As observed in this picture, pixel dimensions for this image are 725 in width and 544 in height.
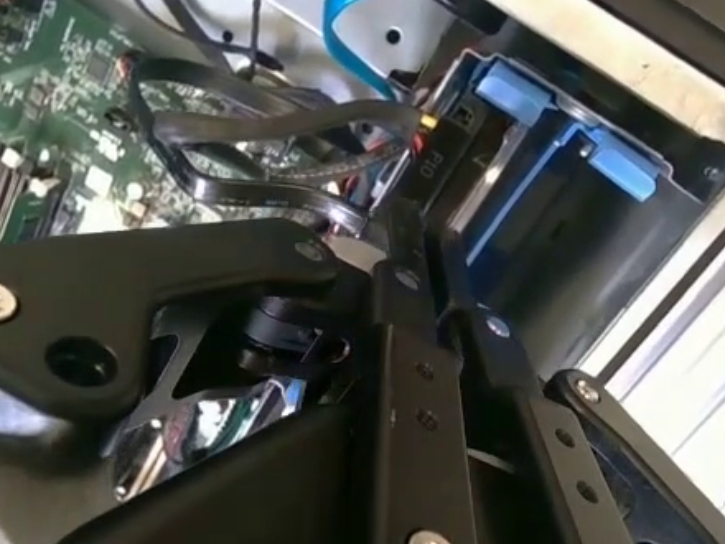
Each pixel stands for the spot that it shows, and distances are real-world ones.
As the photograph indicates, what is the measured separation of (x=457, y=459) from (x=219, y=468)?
1.12 inches

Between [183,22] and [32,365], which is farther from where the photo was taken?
[183,22]

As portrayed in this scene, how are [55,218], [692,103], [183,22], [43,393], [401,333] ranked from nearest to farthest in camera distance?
[43,393]
[401,333]
[692,103]
[183,22]
[55,218]

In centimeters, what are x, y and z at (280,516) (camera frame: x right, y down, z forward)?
(-0.9, 2.7, 7.2)

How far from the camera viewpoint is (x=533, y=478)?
84 millimetres

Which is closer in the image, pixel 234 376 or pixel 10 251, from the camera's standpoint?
pixel 10 251

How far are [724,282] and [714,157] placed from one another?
0.635ft

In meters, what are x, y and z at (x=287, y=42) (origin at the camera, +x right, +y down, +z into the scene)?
(-0.035, -0.108, 0.308)

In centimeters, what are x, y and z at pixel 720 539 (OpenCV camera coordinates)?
(5.0, 3.8, 8.9)

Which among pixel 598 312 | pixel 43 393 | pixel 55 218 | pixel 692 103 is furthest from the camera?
pixel 55 218

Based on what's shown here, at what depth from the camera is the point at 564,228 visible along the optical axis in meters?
0.30

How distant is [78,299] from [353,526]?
4.3cm

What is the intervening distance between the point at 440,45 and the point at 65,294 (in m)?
0.16

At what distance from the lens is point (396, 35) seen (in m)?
0.21

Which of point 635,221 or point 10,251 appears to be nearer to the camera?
point 10,251

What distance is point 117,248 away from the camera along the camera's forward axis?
0.09 m

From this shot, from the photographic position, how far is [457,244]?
149 millimetres

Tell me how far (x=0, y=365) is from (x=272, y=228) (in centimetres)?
5.2

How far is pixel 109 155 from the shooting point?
1.127ft

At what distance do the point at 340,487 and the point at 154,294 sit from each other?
3.5 centimetres

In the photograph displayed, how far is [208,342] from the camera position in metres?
0.11

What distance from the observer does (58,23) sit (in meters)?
0.33

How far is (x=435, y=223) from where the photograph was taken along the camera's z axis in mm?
171
